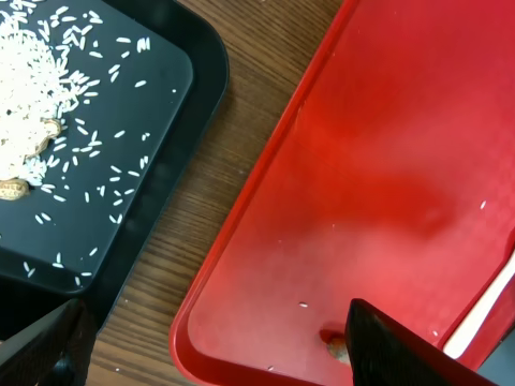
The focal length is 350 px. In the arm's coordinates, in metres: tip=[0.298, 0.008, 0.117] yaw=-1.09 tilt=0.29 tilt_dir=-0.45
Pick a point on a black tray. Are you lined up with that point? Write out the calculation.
Black tray: at (166, 97)
Spot straight below the gripper: (170, 189)
Gap right in the image ≈ -0.001 m
Gap up in the image ≈ 0.056 m
Image right, in the arm's axes = (cos(yaw), sin(yaw)) = (cos(-1.09), sin(-1.09)) = (0.462, -0.887)
Image up, in the arm's axes = (-sin(yaw), cos(yaw)) = (0.887, 0.462)
Move = gap right · image right + gap up · image up = -0.001 · (0.462, -0.887) + 0.056 · (0.887, 0.462) = (0.049, 0.027) m
New position = tip + move = (0.298, 0.008) + (0.049, 0.027) = (0.347, 0.035) m
Distance to move = √(0.049² + 0.027²) = 0.056 m
Lined up (within 0.02 m)? 0.056 ≥ 0.02, so no
